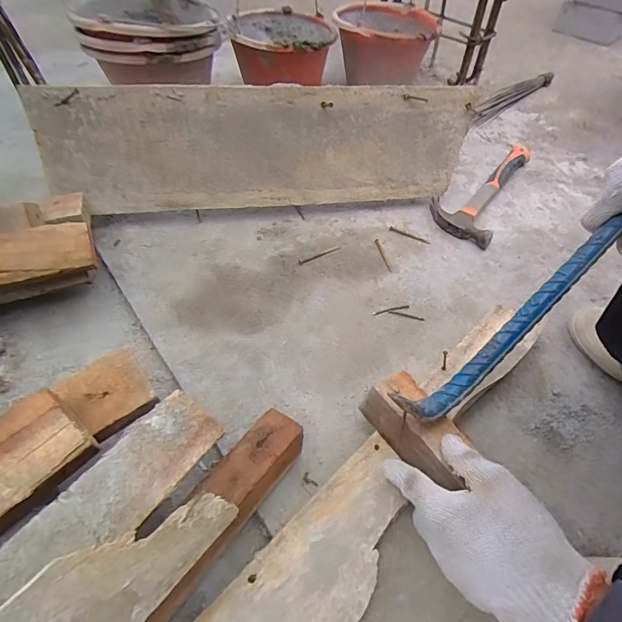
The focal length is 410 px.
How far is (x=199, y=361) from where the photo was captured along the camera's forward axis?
1.653 feet

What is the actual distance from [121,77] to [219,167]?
1.106ft

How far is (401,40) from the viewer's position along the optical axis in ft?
2.661

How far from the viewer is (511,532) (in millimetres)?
279

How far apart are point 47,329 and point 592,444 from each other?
67.4 cm

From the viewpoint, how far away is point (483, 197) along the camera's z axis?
2.271 ft

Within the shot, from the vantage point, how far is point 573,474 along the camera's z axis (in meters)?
0.423

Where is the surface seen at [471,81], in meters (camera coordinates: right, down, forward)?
(0.401, -0.573, 0.953)

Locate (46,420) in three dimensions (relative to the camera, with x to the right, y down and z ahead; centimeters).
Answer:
(-19.2, 7.9, 32.0)

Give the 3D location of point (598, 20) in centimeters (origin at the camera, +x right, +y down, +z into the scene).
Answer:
(88.7, -89.7, 114.1)

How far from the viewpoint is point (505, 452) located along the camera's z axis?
437 mm

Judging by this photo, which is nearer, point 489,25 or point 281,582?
point 281,582

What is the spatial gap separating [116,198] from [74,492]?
17.79 inches

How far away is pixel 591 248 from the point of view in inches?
15.74

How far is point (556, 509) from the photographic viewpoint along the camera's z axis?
1.317ft

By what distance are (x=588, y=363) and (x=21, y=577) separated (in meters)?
0.595

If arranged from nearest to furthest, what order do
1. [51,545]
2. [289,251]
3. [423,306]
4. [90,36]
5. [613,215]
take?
[51,545]
[613,215]
[423,306]
[289,251]
[90,36]

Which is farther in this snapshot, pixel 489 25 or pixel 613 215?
pixel 489 25

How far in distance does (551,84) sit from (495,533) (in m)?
1.158

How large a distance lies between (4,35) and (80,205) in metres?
0.219

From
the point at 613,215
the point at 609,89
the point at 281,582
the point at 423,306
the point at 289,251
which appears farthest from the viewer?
the point at 609,89

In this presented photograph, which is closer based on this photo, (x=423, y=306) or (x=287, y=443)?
(x=287, y=443)

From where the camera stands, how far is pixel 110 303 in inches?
23.07
